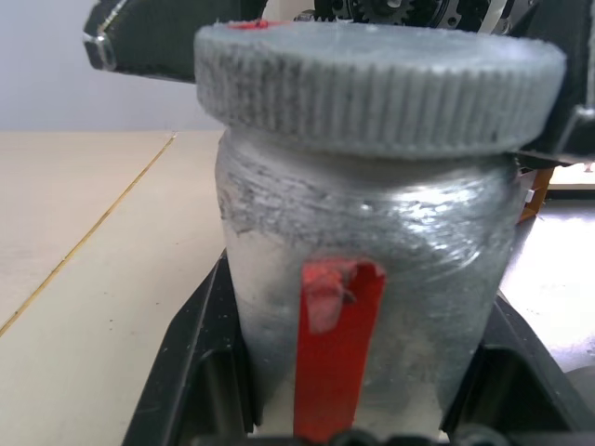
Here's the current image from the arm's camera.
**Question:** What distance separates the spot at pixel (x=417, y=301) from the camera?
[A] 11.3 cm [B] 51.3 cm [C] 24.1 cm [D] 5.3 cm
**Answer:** [D]

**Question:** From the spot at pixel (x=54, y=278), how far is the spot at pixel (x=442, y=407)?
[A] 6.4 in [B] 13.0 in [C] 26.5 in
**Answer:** [B]

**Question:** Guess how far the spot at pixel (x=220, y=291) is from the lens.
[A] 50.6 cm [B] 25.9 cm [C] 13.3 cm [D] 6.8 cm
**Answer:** [D]

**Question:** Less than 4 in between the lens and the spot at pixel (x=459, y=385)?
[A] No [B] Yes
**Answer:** [B]

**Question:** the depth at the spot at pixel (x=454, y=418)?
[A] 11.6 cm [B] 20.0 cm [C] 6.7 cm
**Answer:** [C]

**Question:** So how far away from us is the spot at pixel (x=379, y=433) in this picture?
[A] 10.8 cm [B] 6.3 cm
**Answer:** [B]

